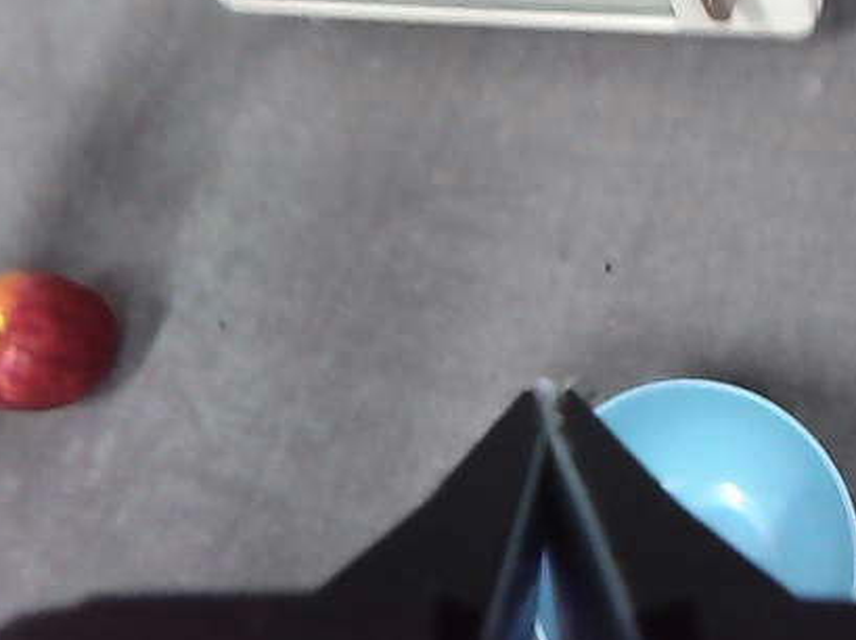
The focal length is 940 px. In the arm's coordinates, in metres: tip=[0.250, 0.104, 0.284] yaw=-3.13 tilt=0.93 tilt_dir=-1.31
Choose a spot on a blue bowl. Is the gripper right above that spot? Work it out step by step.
Blue bowl: pixel (746, 496)
Spot straight below the gripper: (773, 638)
Gap right in the picture ≈ -0.004 m
Gap up in the picture ≈ 0.052 m
Picture right, in the arm's axes = (cos(yaw), sin(yaw)) = (cos(-3.13), sin(-3.13)) = (-1.000, -0.012)
Picture up, in the arm's axes = (-sin(yaw), cos(yaw)) = (0.012, -1.000)
Move = gap right · picture right + gap up · picture up = -0.004 · (-1.000, -0.012) + 0.052 · (0.012, -1.000) = (0.005, -0.052) m
Goal = tip + move = (0.250, 0.104) + (0.005, -0.052) = (0.255, 0.052) m
Distance to move = √(0.005² + (-0.052)²) = 0.052 m
Lined up (within 0.02 m)? 0.052 ≥ 0.02, so no
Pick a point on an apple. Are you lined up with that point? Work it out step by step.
Apple: pixel (36, 339)
Spot straight below the gripper: (773, 638)
Gap right in the picture ≈ -0.349 m
Gap up in the picture ≈ 0.146 m
Picture right, in the arm's axes = (cos(yaw), sin(yaw)) = (cos(-3.13), sin(-3.13)) = (-1.000, -0.012)
Picture up, in the arm's axes = (-sin(yaw), cos(yaw)) = (0.012, -1.000)
Move = gap right · picture right + gap up · picture up = -0.349 · (-1.000, -0.012) + 0.146 · (0.012, -1.000) = (0.351, -0.142) m
Goal = tip + move = (0.250, 0.104) + (0.351, -0.142) = (0.601, -0.038) m
Distance to move = √(0.351² + (-0.142)²) = 0.379 m
Lined up (within 0.02 m)? 0.379 ≥ 0.02, so no
